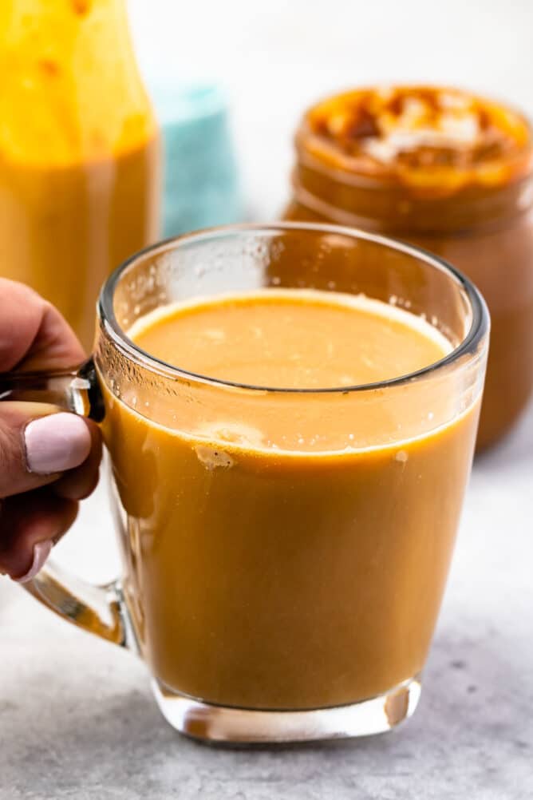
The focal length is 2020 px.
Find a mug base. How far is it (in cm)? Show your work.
Location: (286, 721)
Endpoints: (168, 721), (413, 711)
Apparent size = √((413 - 168)² + (721 - 711)²) = 245 px
Physical size ≈ 5.7 cm
Depth = focal length · physical size / apparent size = 2020 · 5.7 / 245 = 47.0 cm
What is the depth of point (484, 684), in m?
0.495
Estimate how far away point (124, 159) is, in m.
0.567
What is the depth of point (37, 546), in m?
0.447
